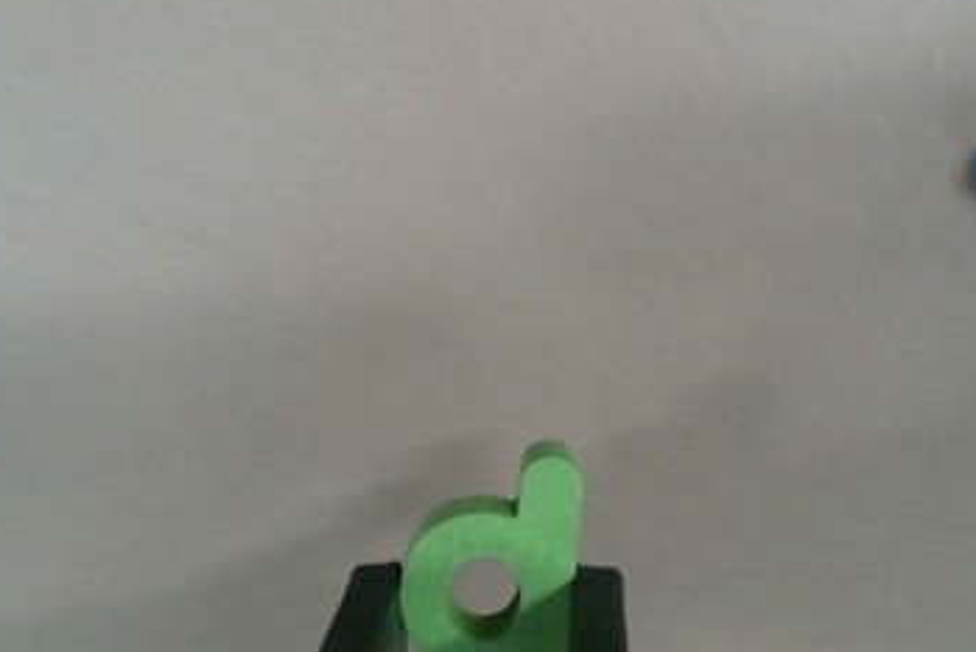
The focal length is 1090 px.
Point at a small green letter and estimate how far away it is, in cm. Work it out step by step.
Pixel: (532, 530)
Edge pixels: (412, 546), (574, 563)
Apparent size = √((574 − 412)² + (563 − 546)²) = 163 px
Actual size ≈ 2.2 cm
Distance from the camera = focal length × actual size ÷ apparent size = 1090 × 2.2 ÷ 163 = 14.7 cm
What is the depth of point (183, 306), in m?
0.189
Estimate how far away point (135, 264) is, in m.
0.188
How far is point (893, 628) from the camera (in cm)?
19.7
